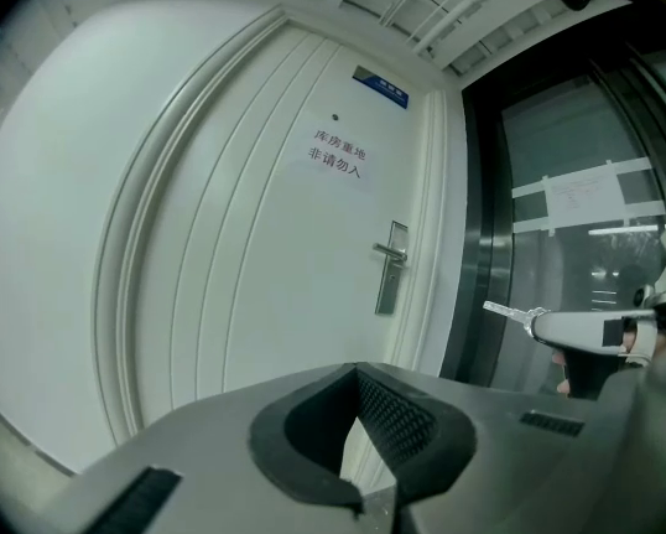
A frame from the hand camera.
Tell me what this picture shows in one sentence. A wide-angle gripper camera view shows a closed white door with a Chinese notice and a metal handle, with a key held up at the right in front of dark glass.
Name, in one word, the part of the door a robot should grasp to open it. Handle
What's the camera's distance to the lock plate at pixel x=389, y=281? 0.625 m
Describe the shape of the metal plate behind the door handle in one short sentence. It is a tall, narrow rectangle.
